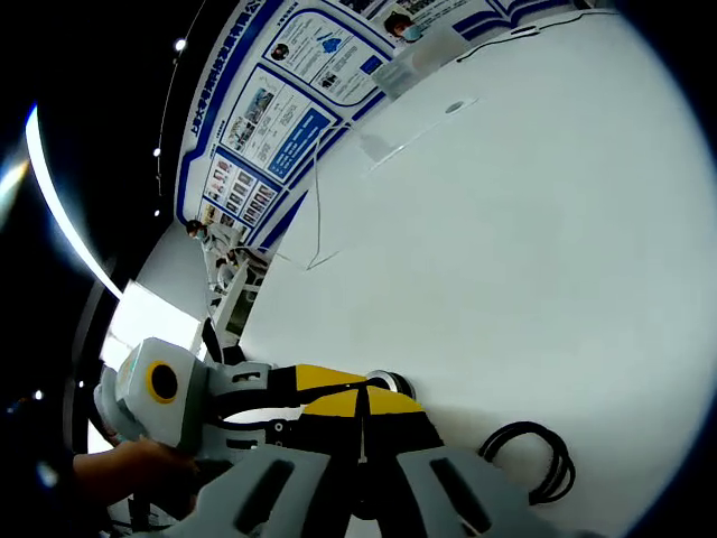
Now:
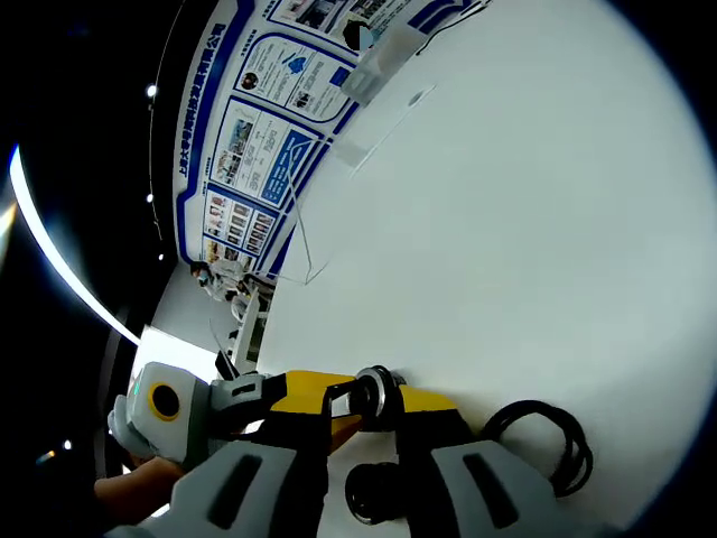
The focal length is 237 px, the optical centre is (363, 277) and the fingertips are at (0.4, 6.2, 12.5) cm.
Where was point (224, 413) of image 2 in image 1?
[222, 398]
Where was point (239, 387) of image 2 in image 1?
[240, 373]
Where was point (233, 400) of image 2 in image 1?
[233, 387]
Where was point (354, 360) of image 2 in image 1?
[353, 357]
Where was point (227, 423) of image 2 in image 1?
[223, 408]
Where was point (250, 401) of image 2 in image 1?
[252, 390]
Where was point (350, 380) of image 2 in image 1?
[361, 380]
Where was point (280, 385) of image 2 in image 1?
[288, 377]
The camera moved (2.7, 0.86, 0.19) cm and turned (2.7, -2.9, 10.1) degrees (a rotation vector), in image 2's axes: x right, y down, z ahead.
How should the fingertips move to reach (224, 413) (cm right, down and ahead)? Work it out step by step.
Same point in image 1: (222, 398)
Lens distortion: too large to triangulate
Depth by eye ≈ 13.7 cm
Right of the camera ≈ -10.6 cm
Down from the camera ≈ 10.4 cm
Offset = (right, down, depth) - fingertips = (-10.6, 10.4, 13.7) - (0.4, 6.2, 12.5) = (-11.0, 4.2, 1.2) cm
Between the fingers? no
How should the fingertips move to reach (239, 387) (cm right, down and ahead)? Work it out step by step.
Same point in image 1: (240, 373)
Lens distortion: too large to triangulate
Depth by eye ≈ 15.2 cm
Right of the camera ≈ -9.6 cm
Down from the camera ≈ 8.5 cm
Offset = (right, down, depth) - fingertips = (-9.6, 8.5, 15.2) - (0.4, 6.2, 12.5) = (-10.0, 2.3, 2.7) cm
Between the fingers? no
